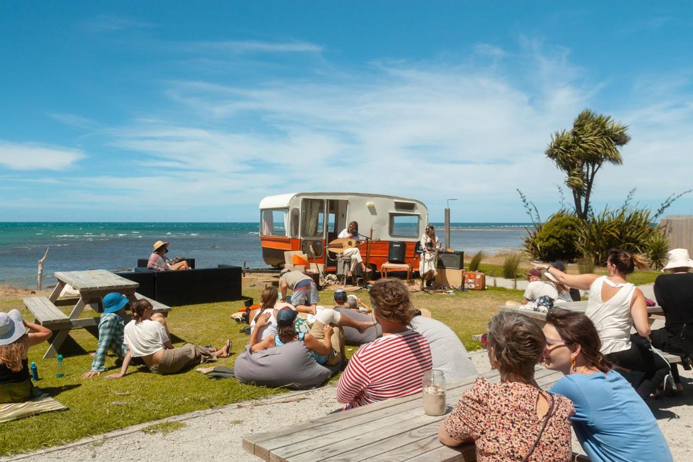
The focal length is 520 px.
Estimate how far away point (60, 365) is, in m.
5.406
